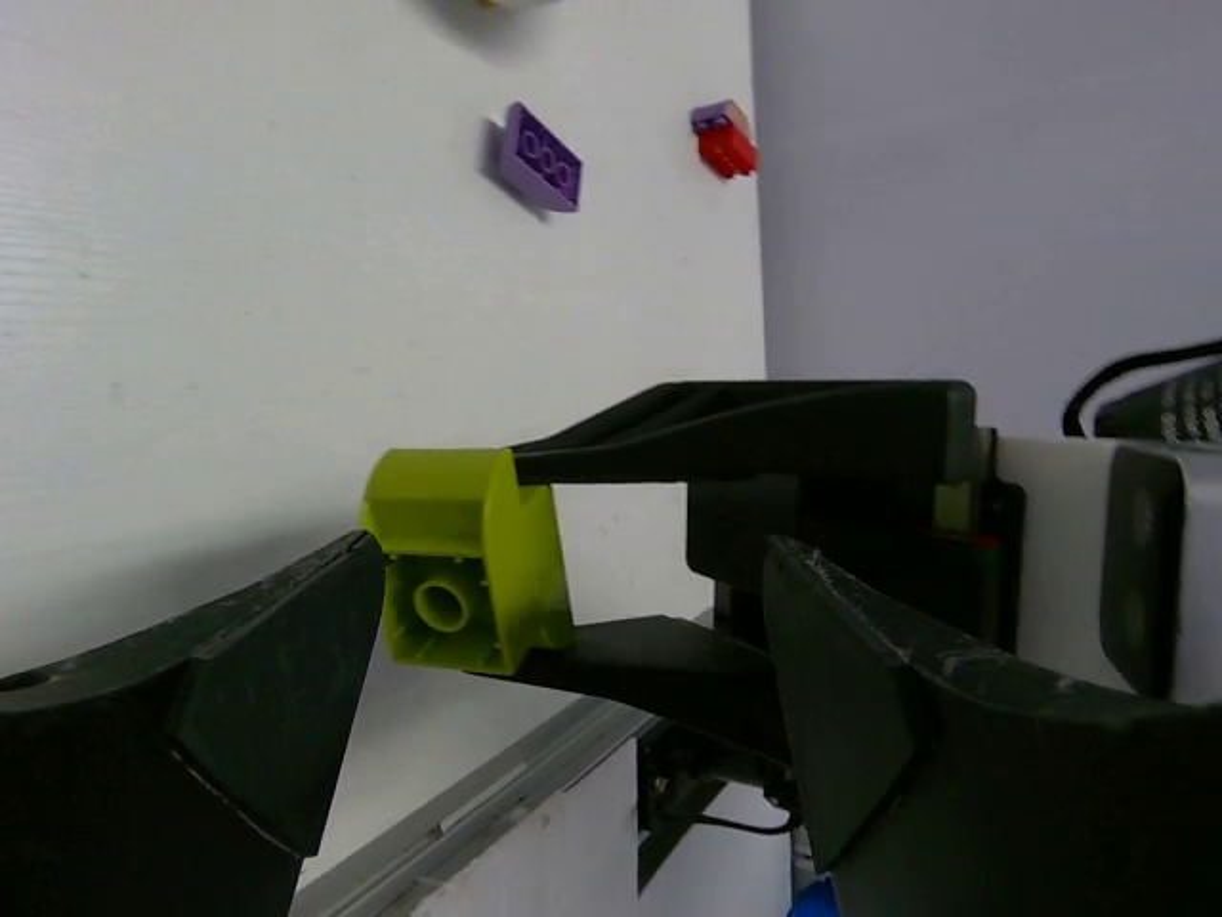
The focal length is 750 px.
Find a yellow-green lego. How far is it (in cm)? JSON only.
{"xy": [478, 591], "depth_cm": 16.8}
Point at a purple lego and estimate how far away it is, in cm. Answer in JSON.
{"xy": [541, 167], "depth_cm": 40.5}
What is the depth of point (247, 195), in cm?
28.0
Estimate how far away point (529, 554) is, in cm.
18.0
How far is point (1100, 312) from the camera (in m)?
0.684
